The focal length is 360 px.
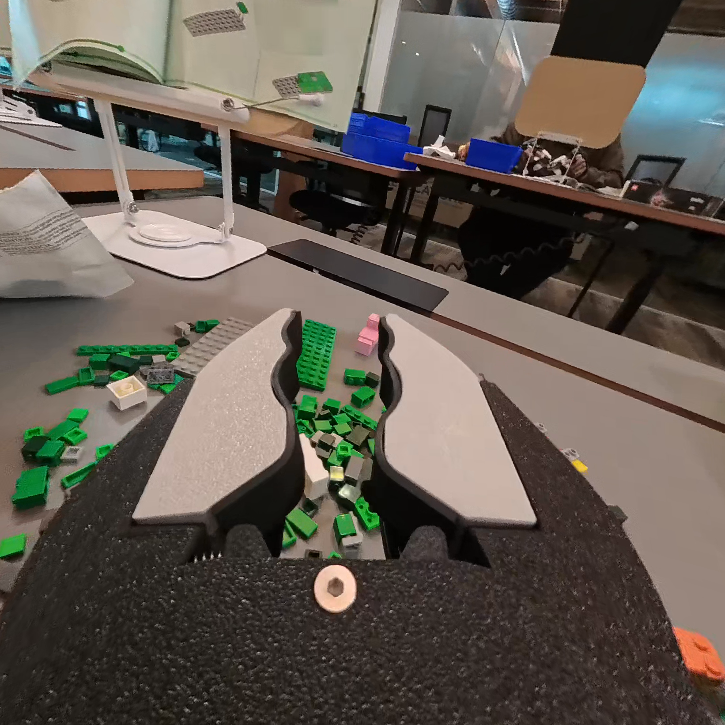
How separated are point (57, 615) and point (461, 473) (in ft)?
0.221

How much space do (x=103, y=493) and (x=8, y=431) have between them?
0.602 feet

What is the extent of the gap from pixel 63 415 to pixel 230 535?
20.5 centimetres

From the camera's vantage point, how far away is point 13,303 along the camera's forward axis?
26.7cm

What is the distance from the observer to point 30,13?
0.282 meters

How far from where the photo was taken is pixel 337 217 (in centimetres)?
215.2

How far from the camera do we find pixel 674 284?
133.40 inches

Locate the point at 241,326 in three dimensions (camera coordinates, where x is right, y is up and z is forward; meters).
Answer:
(-0.106, 0.033, 0.298)

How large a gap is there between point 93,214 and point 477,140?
1.530 m

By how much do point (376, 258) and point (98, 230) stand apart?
38.2cm

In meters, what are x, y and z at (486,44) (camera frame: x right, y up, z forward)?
(1.044, 2.737, 2.977)

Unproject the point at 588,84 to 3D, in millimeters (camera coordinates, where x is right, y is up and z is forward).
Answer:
(745, 931, 1188)

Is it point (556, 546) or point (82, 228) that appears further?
point (82, 228)

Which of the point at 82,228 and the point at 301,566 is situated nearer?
the point at 301,566

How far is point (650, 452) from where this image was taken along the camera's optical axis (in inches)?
11.71

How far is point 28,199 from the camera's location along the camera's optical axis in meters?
0.181

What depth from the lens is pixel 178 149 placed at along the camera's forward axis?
306.4 cm

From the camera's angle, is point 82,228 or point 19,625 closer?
point 19,625

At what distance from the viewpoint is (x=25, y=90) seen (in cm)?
259.3

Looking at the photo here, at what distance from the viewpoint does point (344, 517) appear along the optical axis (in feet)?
0.587

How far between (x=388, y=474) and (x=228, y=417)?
38 millimetres
